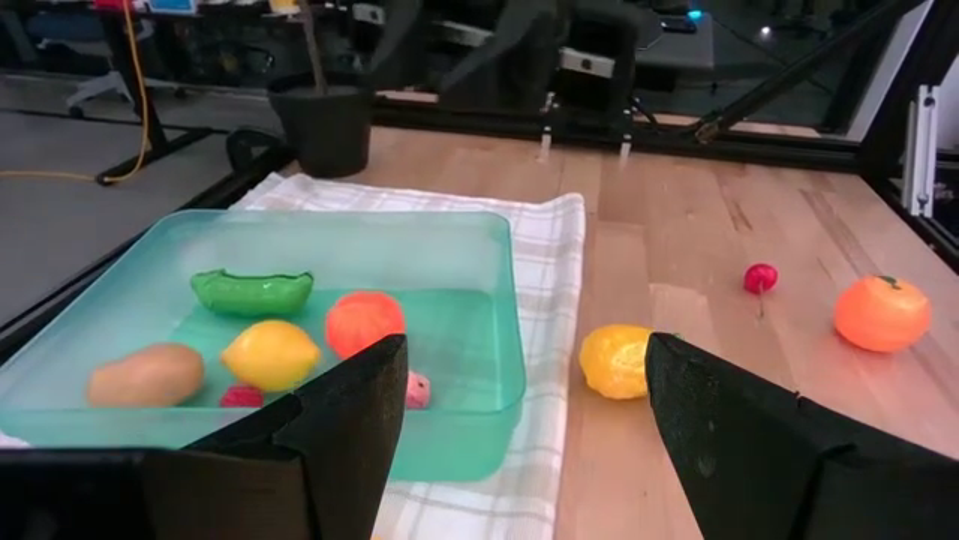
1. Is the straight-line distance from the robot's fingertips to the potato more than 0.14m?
Yep.
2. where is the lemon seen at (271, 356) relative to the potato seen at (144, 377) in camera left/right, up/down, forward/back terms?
Right: 0.061m, up: 0.008m and forward: 0.021m.
